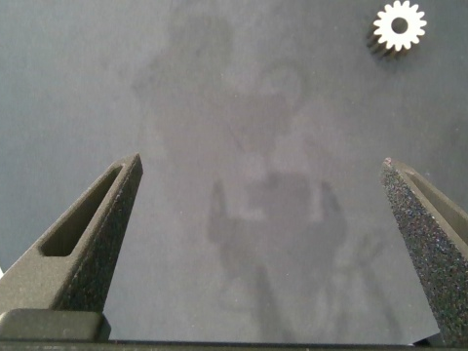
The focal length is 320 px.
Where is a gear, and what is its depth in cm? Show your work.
Location: (396, 32)
Endpoints: (376, 20), (419, 37)
Size in pixels = √((419 − 376)² + (37 − 20)²) = 46 px
Physical size ≈ 3.9 cm
Distance = focal length × physical size / size in pixels = 320 × 3.9 / 46 = 27.1 cm
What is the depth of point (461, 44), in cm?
28.8
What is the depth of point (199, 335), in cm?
32.4
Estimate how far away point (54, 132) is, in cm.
33.1
